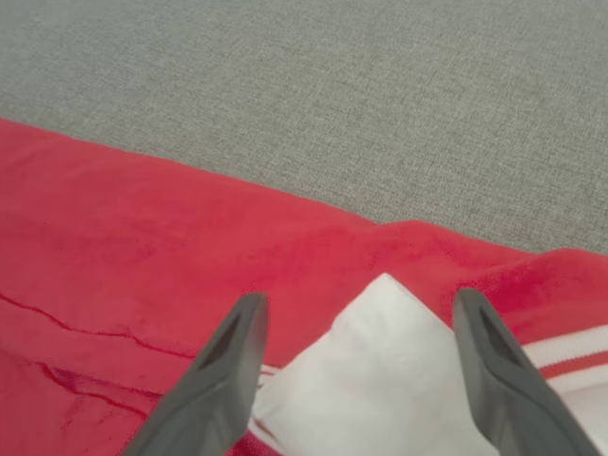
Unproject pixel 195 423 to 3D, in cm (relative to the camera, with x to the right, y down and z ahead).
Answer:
(-1.7, 3.1, 7.5)

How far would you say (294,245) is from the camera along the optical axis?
180mm

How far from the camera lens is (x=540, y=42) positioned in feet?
0.761

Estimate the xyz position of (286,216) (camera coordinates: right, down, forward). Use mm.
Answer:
(-6, -4, 189)

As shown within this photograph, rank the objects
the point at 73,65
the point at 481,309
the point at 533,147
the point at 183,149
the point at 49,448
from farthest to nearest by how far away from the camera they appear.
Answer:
the point at 73,65
the point at 183,149
the point at 533,147
the point at 49,448
the point at 481,309

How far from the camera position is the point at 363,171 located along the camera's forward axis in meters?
0.201

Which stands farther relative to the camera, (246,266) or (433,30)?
(433,30)

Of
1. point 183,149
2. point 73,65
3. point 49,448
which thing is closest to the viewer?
point 49,448

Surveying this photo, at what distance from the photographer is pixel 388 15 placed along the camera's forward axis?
0.870ft

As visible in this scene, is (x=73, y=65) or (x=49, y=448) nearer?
(x=49, y=448)

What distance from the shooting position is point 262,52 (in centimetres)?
26.1

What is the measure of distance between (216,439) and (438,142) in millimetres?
162

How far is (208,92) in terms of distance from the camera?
249 millimetres

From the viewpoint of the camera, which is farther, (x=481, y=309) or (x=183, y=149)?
(x=183, y=149)

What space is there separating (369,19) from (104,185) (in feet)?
0.522

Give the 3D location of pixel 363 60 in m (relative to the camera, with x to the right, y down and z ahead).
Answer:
(0.030, -0.083, 0.244)

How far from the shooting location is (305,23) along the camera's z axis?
0.272 m

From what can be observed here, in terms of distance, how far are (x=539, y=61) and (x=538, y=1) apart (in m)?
0.058

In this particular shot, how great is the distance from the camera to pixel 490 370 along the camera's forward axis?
79mm

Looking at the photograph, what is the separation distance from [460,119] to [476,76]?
3.0 cm

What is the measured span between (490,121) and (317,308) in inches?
4.55

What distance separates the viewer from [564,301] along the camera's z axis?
136 mm

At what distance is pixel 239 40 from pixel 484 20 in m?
0.130
